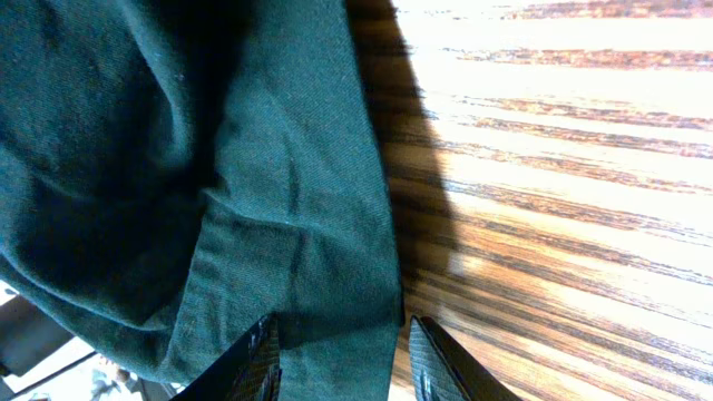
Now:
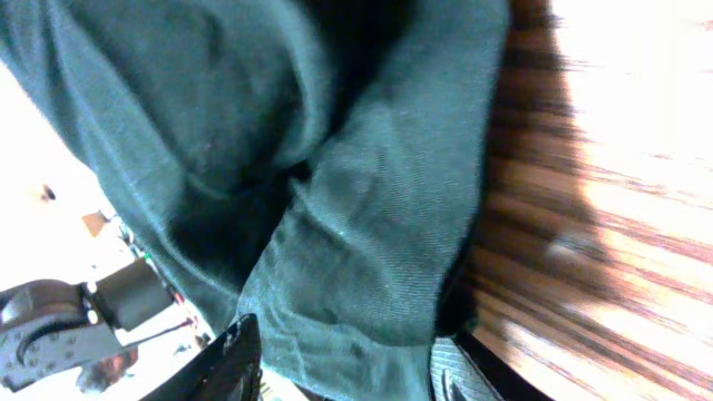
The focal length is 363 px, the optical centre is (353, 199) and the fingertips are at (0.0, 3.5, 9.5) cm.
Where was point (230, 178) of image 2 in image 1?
[92, 175]
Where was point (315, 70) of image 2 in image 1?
[164, 52]
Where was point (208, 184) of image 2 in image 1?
[66, 183]
